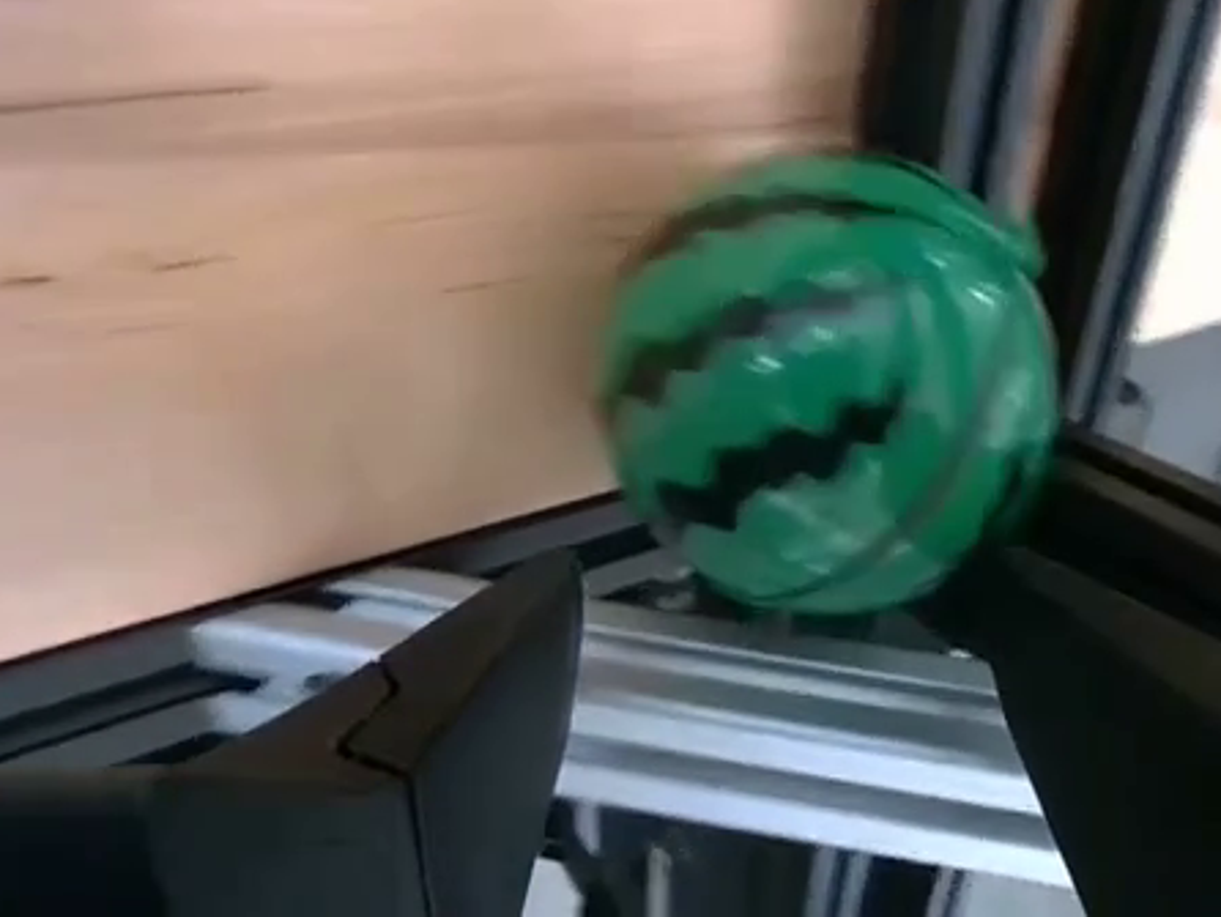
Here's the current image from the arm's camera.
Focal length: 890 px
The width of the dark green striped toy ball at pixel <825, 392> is five centimetres.
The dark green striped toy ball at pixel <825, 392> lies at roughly nine centimetres from the camera.
